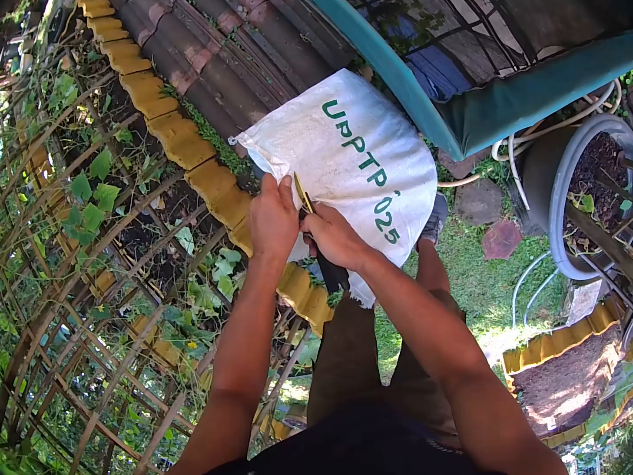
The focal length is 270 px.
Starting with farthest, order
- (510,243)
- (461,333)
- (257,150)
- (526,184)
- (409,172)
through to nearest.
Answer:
(510,243) > (526,184) > (409,172) > (257,150) > (461,333)

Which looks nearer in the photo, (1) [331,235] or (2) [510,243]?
(1) [331,235]

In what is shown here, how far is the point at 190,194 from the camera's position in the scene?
1.151m

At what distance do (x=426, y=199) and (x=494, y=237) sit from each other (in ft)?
1.723

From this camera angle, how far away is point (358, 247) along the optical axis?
366mm

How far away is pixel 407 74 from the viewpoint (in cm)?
34.7

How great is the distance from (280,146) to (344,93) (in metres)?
0.207

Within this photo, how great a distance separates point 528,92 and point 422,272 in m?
0.622

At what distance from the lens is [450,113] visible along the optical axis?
1.661 ft

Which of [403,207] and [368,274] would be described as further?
[403,207]

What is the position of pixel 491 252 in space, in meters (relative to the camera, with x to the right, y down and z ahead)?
(0.742, 0.063, 0.956)

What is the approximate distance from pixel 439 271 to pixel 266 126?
0.687 metres

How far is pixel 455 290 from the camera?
117.1 cm

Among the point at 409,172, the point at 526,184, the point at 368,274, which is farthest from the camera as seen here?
the point at 526,184

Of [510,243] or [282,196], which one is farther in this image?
[510,243]

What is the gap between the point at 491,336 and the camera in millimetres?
1268

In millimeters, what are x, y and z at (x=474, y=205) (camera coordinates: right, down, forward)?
(589, -124, 868)

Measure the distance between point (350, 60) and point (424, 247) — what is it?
0.700m

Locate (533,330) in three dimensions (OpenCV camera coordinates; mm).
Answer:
(1323, 580, 1161)

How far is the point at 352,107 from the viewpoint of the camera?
0.506 m

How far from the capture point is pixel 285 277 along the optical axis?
1223mm

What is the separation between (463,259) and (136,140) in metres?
1.726

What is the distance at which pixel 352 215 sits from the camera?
51.9cm
